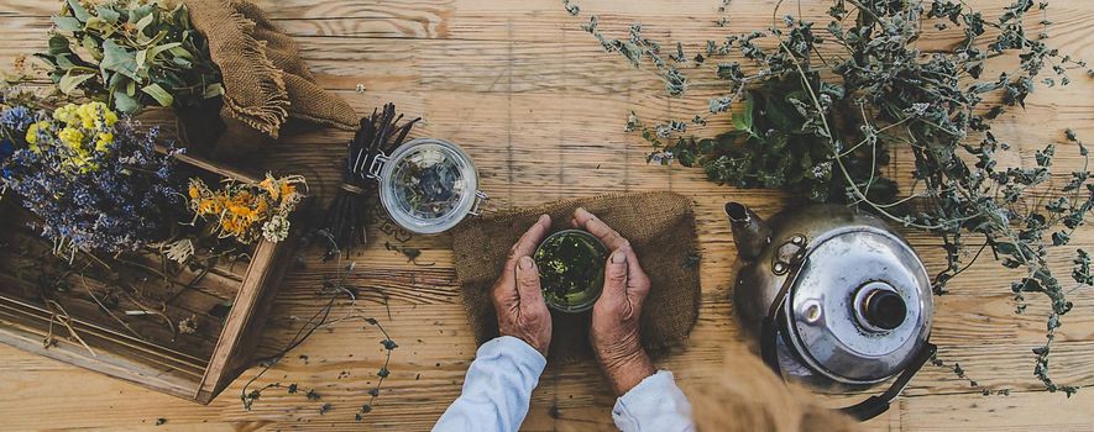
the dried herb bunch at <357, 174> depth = 32.2 in
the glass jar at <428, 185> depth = 32.5 in
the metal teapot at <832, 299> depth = 29.2 in
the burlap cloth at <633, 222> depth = 34.6 in
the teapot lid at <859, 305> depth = 28.5 in
